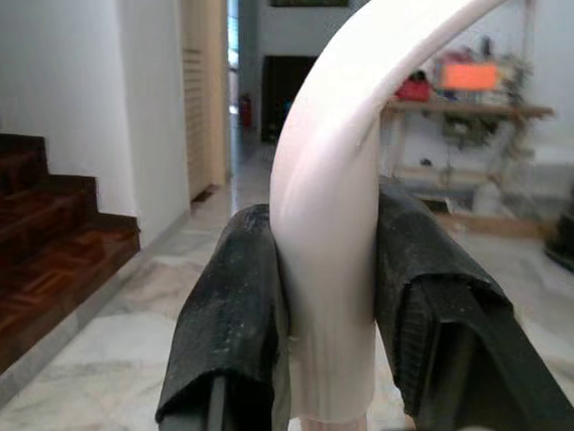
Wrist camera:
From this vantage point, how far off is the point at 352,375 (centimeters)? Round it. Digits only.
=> 9
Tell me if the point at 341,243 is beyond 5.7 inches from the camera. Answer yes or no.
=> no
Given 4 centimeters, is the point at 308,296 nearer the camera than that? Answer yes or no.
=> no
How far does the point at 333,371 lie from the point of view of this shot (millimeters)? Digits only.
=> 88
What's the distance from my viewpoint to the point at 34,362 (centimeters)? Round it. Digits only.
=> 109
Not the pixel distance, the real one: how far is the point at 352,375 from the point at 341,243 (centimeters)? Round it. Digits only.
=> 4
